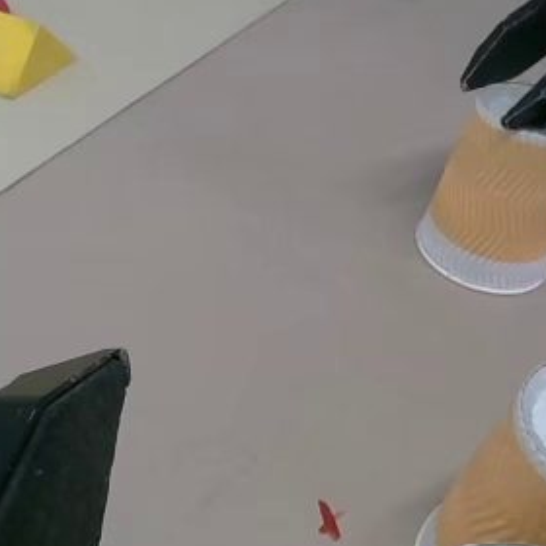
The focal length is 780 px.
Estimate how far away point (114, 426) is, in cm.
10.0
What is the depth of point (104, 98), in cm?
45.6
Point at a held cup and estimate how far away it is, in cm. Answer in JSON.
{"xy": [496, 209], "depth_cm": 36.3}
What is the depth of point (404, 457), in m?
0.29
